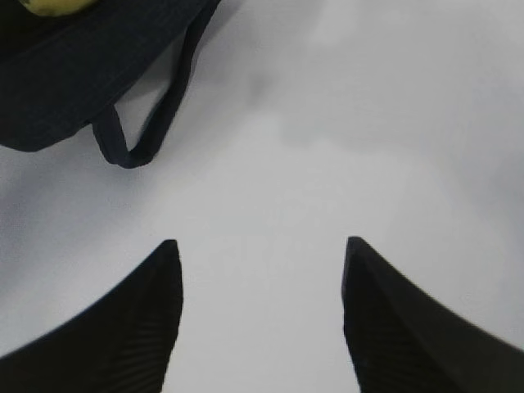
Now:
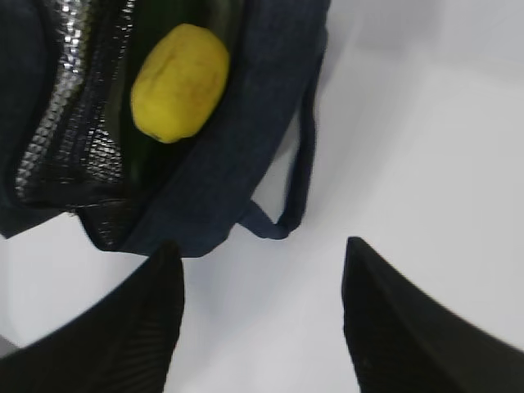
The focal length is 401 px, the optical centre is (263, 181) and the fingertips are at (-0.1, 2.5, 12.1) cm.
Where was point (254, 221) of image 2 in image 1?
[108, 132]
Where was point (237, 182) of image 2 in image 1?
[103, 76]
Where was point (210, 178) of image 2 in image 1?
[74, 64]
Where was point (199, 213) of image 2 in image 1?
[52, 97]
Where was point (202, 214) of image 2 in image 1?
[56, 96]
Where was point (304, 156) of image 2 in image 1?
[172, 98]
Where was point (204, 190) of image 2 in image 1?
[66, 72]
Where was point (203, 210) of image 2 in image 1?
[58, 95]
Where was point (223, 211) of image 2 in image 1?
[80, 101]
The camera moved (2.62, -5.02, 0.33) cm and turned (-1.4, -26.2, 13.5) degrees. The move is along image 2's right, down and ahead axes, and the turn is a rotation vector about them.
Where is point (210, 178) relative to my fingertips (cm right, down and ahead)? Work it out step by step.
Same point in image 1: (74, 64)
Lens distortion: small
Without the rotation = (74, 64) rotated by (1.4, 26.2, -13.5) degrees = (247, 89)
Shift in y = 89 - 178 = -89 px
Pixels from centre = 89 - 181 = -92 px
Depth = (focal length * move down - pixels from centre * move ahead) / shift = (401 * (-5.02) - (-92) * 0.33) / (-89) = (-2013.02 - (-30.36)) / (-89) = -1982.66 / (-89) = 22.3 cm
Right of the camera = (x - centre x) * depth / focal length = (210 - 263) * 22.3 / 401 = -2.9 cm
Down from the camera = (y - centre y) * depth / focal length = (178 - 181) * 22.3 / 401 = -0.2 cm
From the fingertips = (right, down, depth) - fingertips = (-2.9, -0.2, 22.3) - (-0.1, 2.5, 12.1) = (-2.8, -2.7, 10.2) cm
Between the fingers? no
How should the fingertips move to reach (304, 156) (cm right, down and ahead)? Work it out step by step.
Same point in image 1: (172, 98)
Lens distortion: small
Without the rotation = (172, 98) rotated by (1.4, 26.2, -13.5) degrees = (339, 90)
Shift in y = 90 - 156 = -66 px
Pixels from centre = 90 - 181 = -91 px
Depth = (focal length * move down - pixels from centre * move ahead) / shift = (401 * (-5.02) - (-91) * 0.33) / (-66) = (-2013.02 - (-30.03)) / (-66) = -1982.99 / (-66) = 30.0 cm
Right of the camera = (x - centre x) * depth / focal length = (304 - 263) * 30.0 / 401 = 3.1 cm
Down from the camera = (y - centre y) * depth / focal length = (156 - 181) * 30.0 / 401 = -1.9 cm
From the fingertips = (right, down, depth) - fingertips = (3.1, -1.9, 30.0) - (-0.1, 2.5, 12.1) = (3.2, -4.4, 17.9) cm
Between the fingers? no
